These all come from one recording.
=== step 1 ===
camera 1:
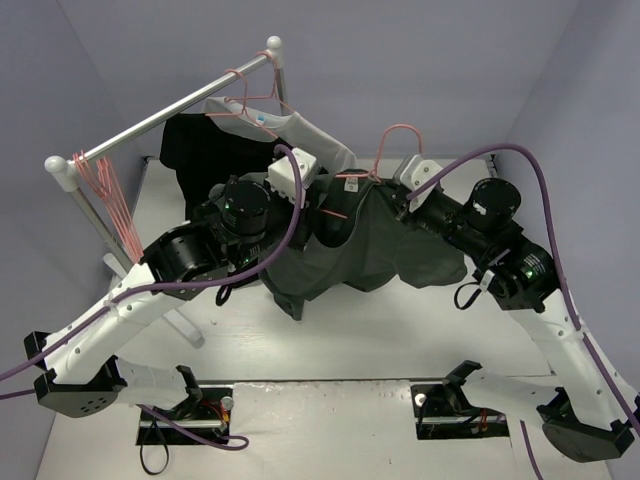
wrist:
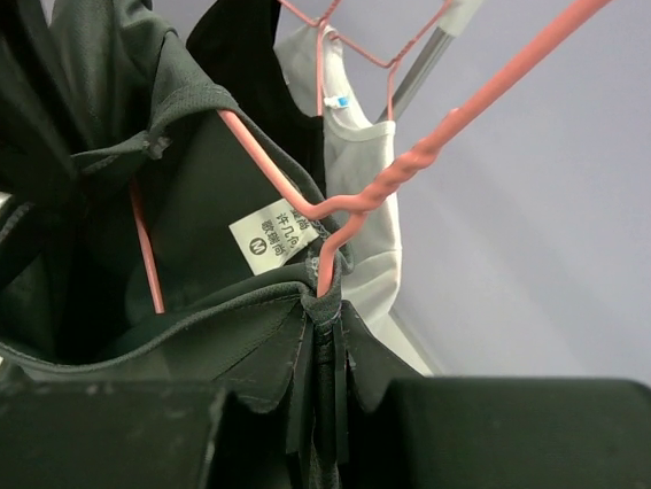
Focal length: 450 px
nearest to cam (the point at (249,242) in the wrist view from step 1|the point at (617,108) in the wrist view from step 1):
point at (249,242) in the wrist view from step 1
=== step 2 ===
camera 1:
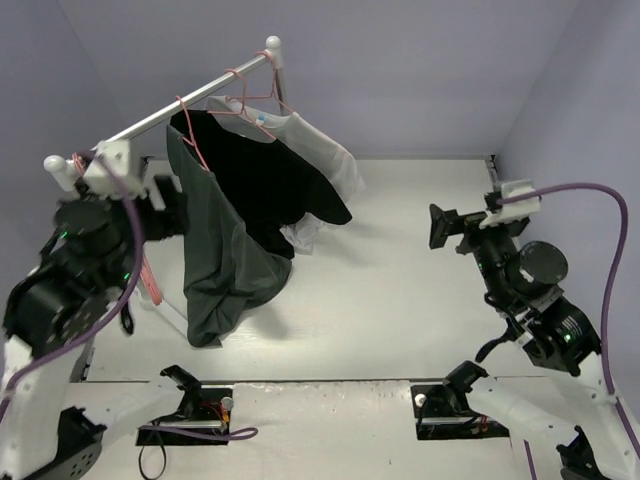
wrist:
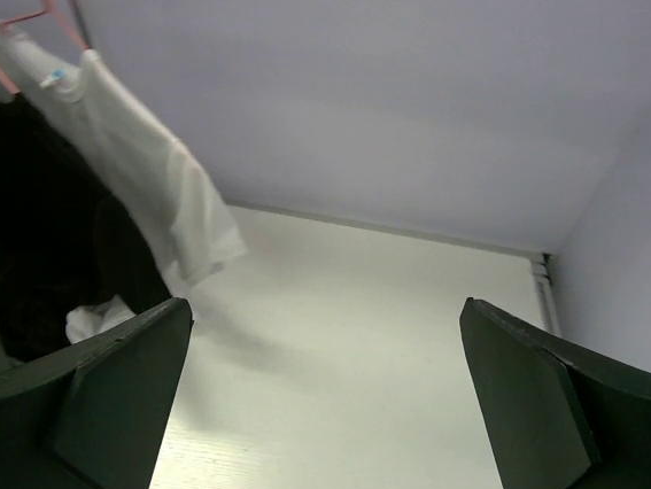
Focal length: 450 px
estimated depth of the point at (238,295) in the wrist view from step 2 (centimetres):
67
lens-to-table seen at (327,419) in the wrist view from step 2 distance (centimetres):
55
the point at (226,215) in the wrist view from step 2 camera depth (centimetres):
48
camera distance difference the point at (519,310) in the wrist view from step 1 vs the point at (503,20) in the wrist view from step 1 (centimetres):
9
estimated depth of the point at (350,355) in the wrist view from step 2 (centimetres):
62
